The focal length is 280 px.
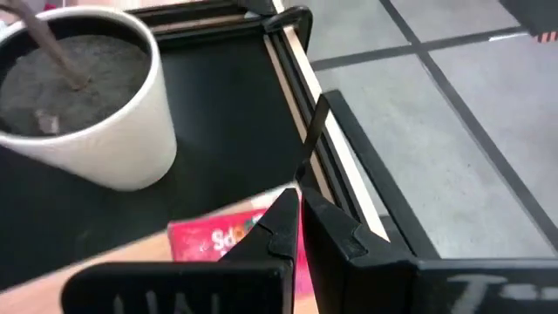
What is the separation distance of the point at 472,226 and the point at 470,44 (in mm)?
1110

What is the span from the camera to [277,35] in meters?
0.412

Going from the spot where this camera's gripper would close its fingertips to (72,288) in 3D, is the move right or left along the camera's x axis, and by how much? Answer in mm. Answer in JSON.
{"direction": "left", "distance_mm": 35}

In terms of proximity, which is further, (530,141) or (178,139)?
(530,141)

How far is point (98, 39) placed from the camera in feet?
0.800

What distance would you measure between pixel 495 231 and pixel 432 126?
521 millimetres

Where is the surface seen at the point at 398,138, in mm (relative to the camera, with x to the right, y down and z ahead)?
(566, -89, 1321)

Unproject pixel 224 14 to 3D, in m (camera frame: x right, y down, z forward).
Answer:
(-0.081, -0.216, 0.425)

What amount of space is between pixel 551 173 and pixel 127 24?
1.749 meters

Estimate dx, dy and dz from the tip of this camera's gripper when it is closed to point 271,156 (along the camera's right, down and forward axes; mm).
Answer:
(-18, -19, 228)

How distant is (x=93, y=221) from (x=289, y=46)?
32.4 centimetres

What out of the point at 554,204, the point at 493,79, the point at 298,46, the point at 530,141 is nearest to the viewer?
the point at 298,46

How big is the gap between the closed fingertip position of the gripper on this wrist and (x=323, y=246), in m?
0.035

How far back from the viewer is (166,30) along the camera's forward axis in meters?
0.402

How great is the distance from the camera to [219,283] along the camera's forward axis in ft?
0.111

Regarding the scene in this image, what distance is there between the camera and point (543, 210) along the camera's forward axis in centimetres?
120.0

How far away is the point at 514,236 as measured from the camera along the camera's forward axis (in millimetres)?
1140

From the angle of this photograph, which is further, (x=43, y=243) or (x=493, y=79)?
(x=493, y=79)

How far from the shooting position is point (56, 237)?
28.1 centimetres

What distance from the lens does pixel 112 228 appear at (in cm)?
28.8

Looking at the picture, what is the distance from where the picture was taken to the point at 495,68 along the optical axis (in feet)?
5.135

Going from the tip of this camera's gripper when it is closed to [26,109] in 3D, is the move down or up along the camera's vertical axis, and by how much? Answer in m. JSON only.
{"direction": "up", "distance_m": 0.054}

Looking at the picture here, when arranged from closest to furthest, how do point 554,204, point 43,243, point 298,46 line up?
point 43,243 → point 298,46 → point 554,204

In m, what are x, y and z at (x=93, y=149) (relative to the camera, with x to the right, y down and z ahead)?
(-0.130, -0.005, 0.197)

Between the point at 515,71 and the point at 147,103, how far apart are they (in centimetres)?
201.0

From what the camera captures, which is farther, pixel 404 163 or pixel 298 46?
pixel 404 163

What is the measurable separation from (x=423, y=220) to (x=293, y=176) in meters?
1.029
